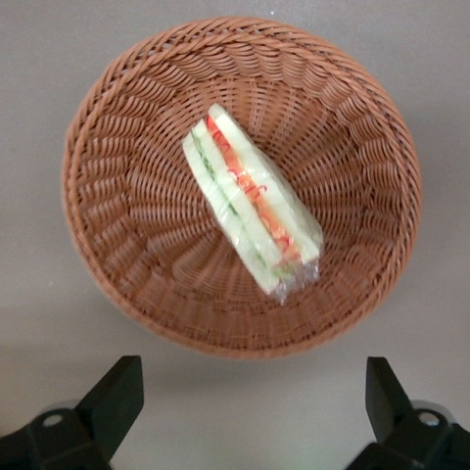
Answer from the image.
> How far away does the sandwich at (x=252, y=202) sit from the point where this was shot? No need to be exact.
27 cm, roughly.
> The sandwich at (x=252, y=202) is on the left or the right of the end effector?
It's left for the sandwich at (x=252, y=202).
> Along the gripper frame's vertical axis, how far is the sandwich at (x=252, y=202) from where the gripper points? No need to be exact.
Move 6 cm up.
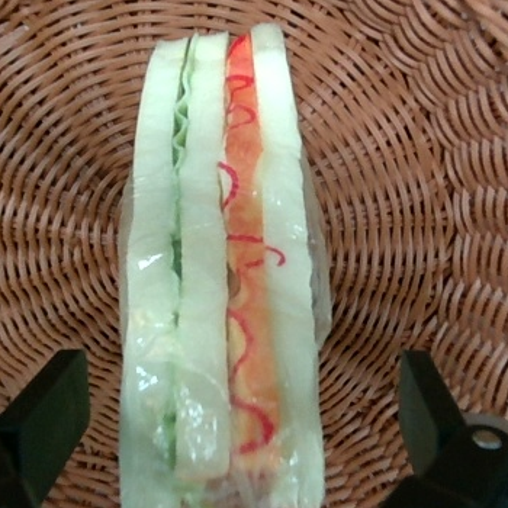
> How far away does the sandwich at (x=221, y=292) sit from the point where this was shot? No need to be exact.
15 cm, roughly.
> Along the gripper frame's vertical axis, how far is the sandwich at (x=221, y=292) from where the gripper points? No need to be exact.
Move 3 cm up.
